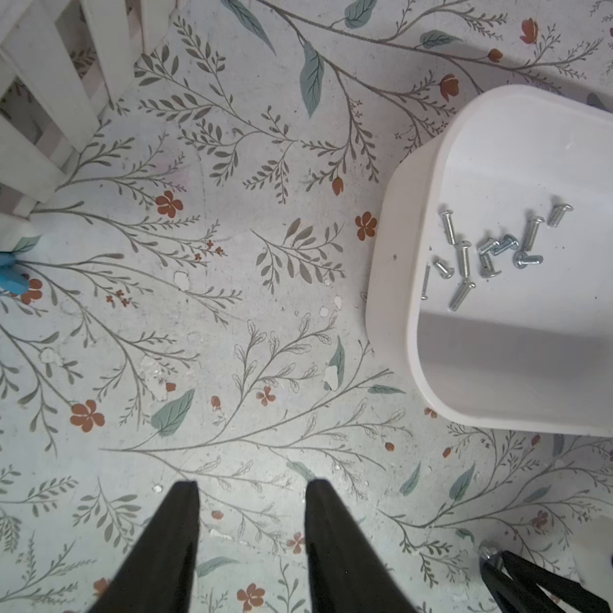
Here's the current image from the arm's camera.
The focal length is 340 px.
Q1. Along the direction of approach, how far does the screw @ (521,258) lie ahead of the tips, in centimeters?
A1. 17.0 centimeters

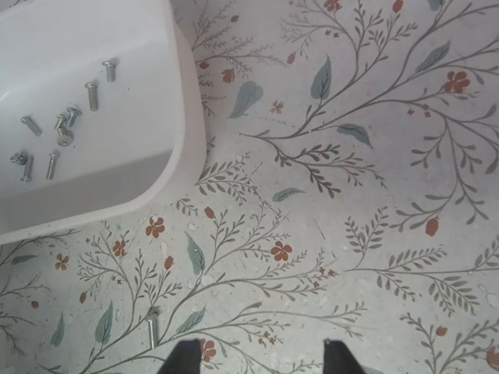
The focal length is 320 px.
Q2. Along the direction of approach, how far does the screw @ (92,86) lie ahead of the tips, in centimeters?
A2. 22.4 centimeters

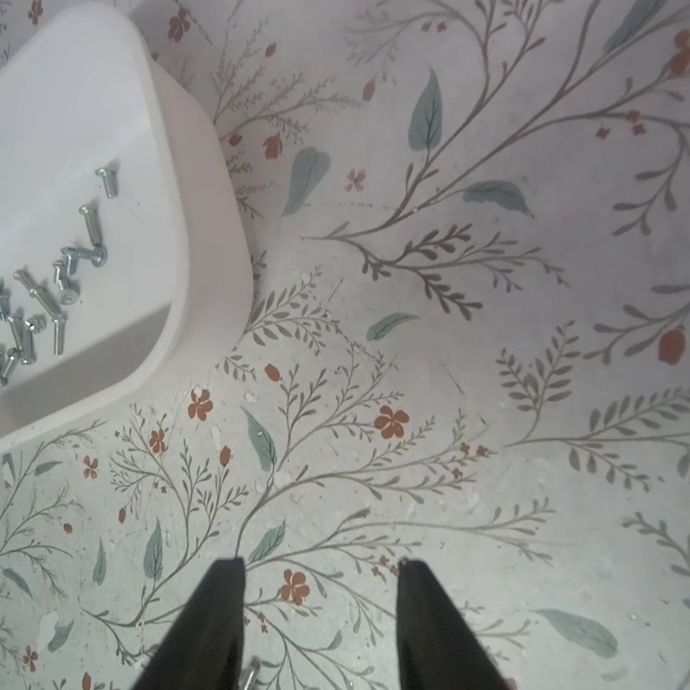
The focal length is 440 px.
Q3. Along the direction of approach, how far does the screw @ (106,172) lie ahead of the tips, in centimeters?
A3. 21.3 centimeters

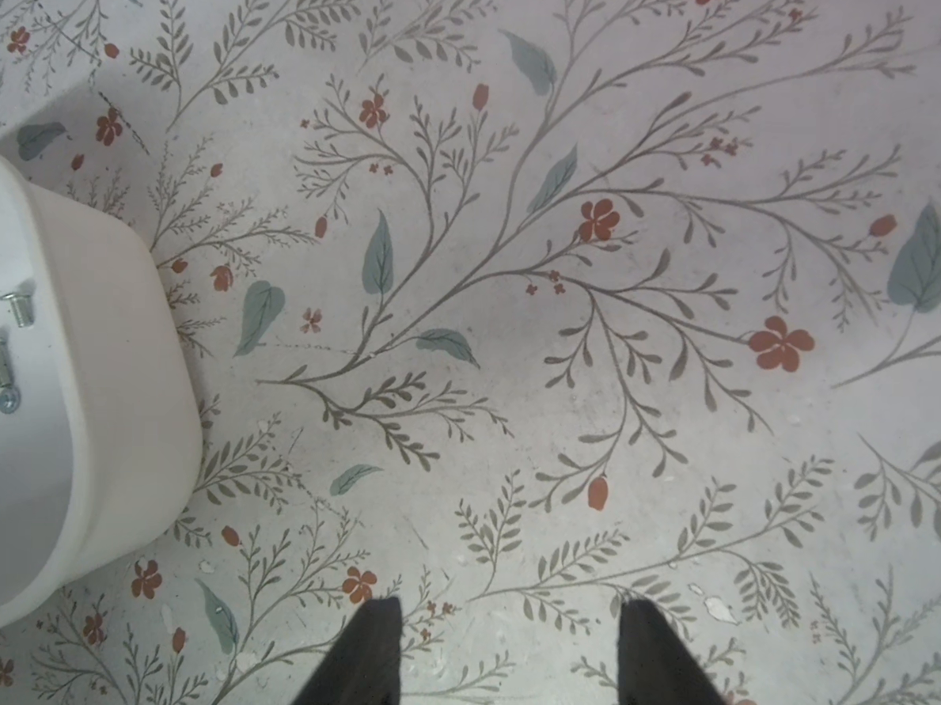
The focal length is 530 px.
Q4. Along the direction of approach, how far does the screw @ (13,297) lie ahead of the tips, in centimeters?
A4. 17.0 centimeters

